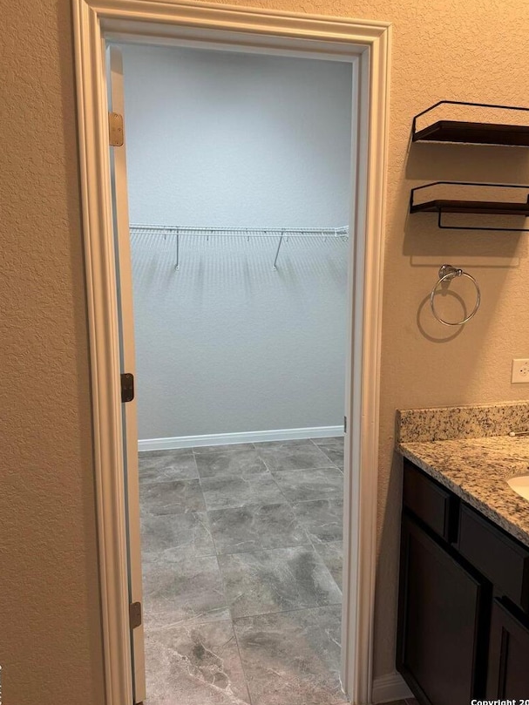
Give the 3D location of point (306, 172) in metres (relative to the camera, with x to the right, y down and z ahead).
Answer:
(0.34, -1.47, 4.35)

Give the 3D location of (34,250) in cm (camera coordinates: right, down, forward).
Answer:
(-61, -27, 140)

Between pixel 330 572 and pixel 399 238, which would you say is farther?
pixel 330 572

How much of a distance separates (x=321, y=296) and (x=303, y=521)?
6.58 feet

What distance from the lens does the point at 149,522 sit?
3.18 meters

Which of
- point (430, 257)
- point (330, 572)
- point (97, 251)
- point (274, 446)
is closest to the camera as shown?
point (97, 251)

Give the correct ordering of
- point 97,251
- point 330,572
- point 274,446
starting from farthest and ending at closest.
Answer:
point 274,446, point 330,572, point 97,251

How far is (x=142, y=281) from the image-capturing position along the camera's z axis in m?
4.14

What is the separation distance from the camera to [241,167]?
13.8ft

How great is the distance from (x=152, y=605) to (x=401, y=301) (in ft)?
5.78

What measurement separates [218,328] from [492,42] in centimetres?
301

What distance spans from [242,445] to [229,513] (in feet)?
4.01

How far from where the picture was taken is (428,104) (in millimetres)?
1615

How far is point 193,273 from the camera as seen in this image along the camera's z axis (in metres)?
4.23

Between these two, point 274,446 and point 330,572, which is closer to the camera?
point 330,572

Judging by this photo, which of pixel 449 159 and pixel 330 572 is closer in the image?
pixel 449 159

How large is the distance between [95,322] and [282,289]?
3.07 metres

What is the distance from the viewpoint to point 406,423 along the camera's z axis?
1.75 m

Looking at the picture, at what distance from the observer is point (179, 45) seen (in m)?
1.48

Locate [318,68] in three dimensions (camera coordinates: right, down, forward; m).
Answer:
(0.43, -2.26, 4.22)

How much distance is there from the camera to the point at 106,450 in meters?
1.53

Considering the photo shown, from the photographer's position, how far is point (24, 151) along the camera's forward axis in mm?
1360

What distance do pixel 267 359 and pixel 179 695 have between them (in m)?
2.84
